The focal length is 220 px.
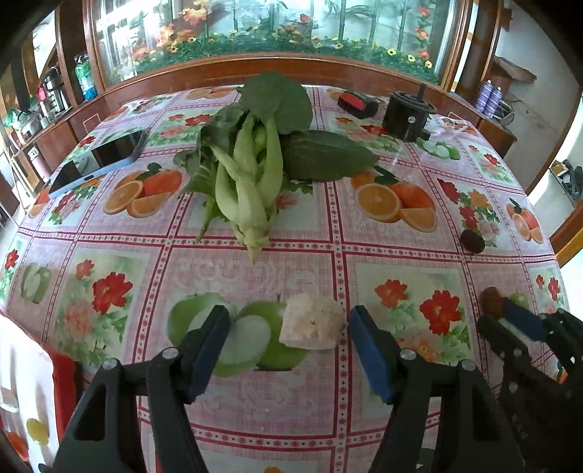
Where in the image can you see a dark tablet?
[96,160]

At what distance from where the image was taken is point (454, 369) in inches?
2.48

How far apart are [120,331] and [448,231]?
0.28 metres

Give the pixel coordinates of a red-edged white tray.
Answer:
[62,374]

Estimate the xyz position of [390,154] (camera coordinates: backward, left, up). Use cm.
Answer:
(-22.7, -12.0, 11.4)

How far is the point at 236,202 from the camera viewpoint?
133 millimetres

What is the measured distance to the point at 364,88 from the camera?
802 mm

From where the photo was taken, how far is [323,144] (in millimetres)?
199

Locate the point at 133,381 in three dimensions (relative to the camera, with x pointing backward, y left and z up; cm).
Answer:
(-5.8, 5.8, -4.9)

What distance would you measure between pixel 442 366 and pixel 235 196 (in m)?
0.14

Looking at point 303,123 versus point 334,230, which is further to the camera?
point 303,123

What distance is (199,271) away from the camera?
138 millimetres

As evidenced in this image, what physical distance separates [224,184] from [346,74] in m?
1.01

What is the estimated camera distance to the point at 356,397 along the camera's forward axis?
3.98 inches

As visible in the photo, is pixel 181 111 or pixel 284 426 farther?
pixel 181 111

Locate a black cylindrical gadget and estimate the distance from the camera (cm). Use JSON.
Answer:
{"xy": [408, 116], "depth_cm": 22.3}

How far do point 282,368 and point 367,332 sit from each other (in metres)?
0.05

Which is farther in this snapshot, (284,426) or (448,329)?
(448,329)

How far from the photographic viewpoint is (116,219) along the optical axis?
0.16 meters

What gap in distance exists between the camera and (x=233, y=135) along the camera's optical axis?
0.516 feet
